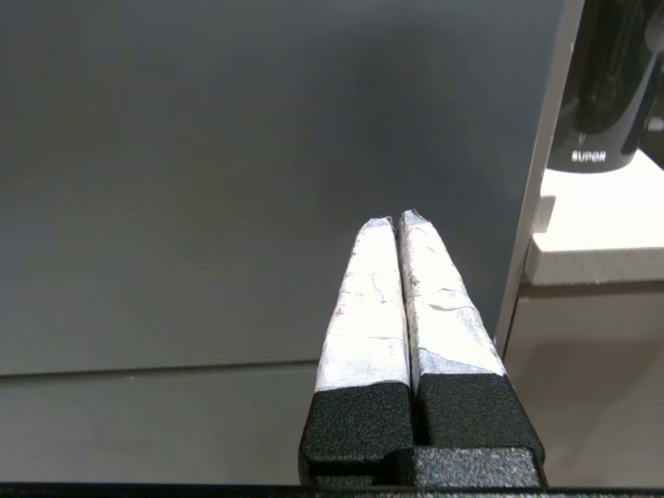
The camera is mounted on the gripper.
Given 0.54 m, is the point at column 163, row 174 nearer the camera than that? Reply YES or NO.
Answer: YES
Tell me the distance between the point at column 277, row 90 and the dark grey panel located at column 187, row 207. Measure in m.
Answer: about 0.094 m
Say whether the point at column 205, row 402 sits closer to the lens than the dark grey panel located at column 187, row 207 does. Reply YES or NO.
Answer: NO
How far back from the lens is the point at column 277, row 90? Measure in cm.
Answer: about 23.2 cm
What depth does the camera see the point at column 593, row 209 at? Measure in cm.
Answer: about 41.8 cm
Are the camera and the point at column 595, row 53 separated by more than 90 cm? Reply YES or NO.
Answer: NO
